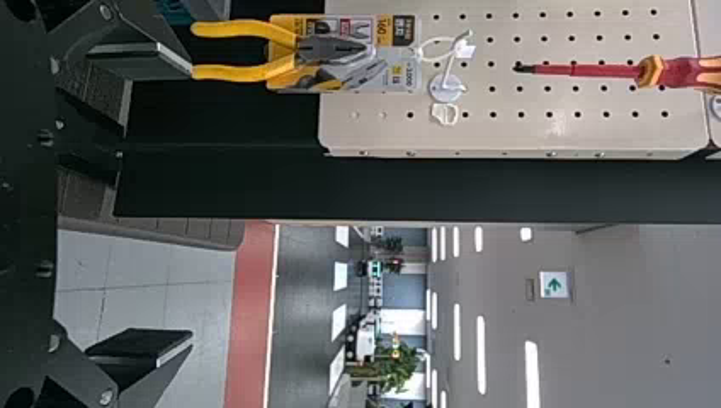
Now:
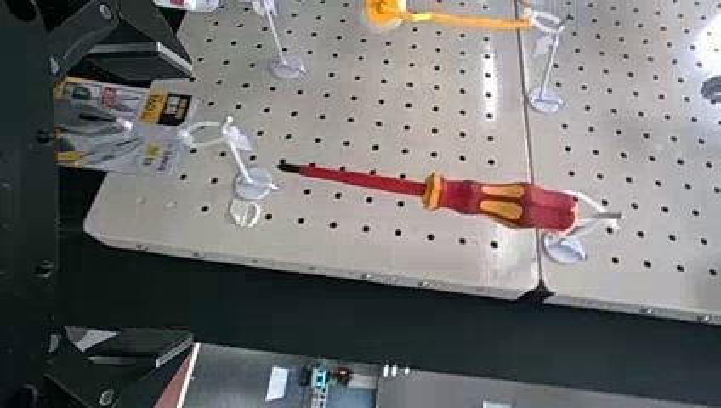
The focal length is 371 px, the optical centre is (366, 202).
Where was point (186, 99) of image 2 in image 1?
[410, 19]
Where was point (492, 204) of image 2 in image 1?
[708, 75]
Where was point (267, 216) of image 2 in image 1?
[464, 114]
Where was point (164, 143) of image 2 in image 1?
[403, 62]
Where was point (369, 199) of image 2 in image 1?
[548, 88]
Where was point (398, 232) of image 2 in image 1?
[578, 113]
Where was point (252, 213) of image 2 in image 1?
[452, 113]
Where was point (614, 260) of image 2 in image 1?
out of view
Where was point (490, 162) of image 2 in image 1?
[653, 37]
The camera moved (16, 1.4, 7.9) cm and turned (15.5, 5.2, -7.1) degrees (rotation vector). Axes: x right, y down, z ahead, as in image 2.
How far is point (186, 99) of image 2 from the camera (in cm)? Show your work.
Same point in image 1: (410, 19)
Lens distortion: small
With the camera's turn undone = (410, 19) rotated by (-15.5, -5.2, 7.1) degrees = (388, 136)
Disparity in x = 388 - 186 = 202 px
Pixels from centre = 388 - 366 = 22 px
Depth = (focal length · move right - pixels from centre · move ahead) / disparity = (371 · 16 - 22 · 7.9) / 202 = (5936 - 173.8) / 202 = 5762.2 / 202 = 28.5 cm
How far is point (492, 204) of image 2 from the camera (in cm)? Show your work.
Same point in image 1: (708, 75)
Lens distortion: small
With the camera's turn undone = (708, 75) rotated by (-15.5, -5.2, 7.1) degrees = (645, 221)
Disparity in x = 645 - 492 = 153 px
Pixels from centre = 645 - 366 = 279 px
Depth = (focal length · move right - pixels from centre · move ahead) / disparity = (371 · 16 - 279 · 7.9) / 153 = (5936 - 2204.1) / 153 = 3731.9 / 153 = 24.4 cm
